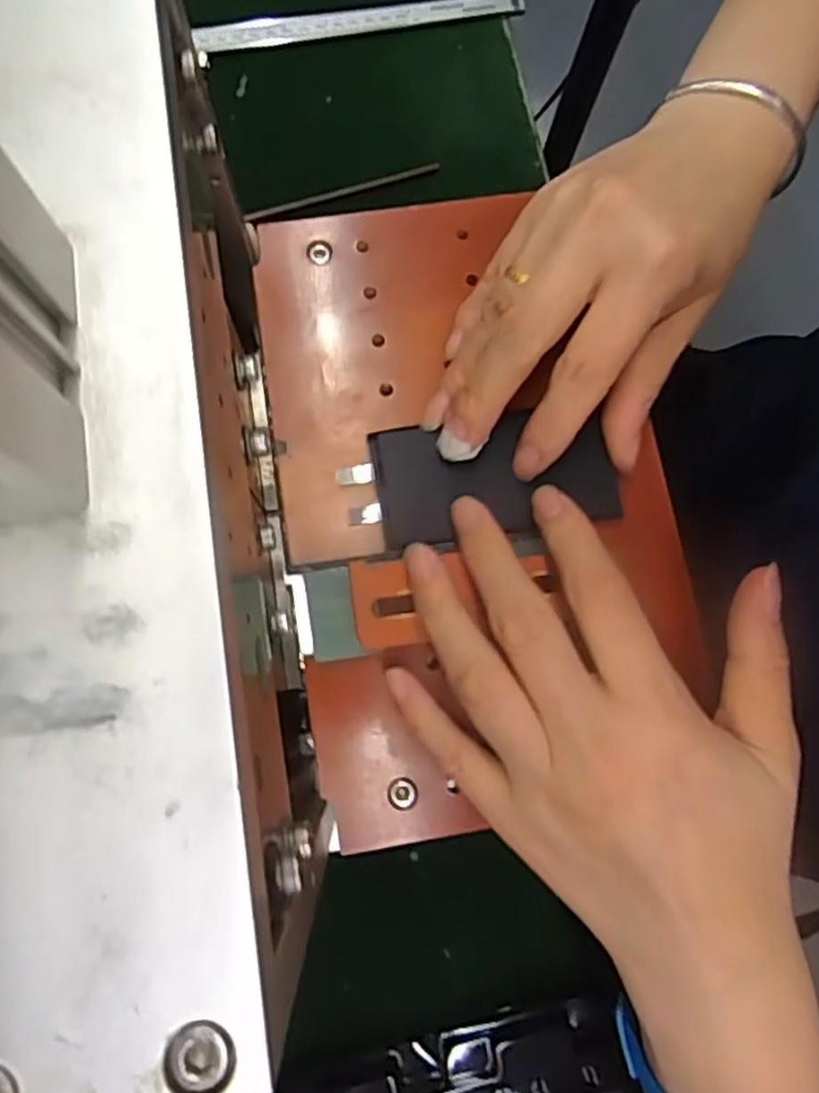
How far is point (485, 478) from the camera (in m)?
0.25
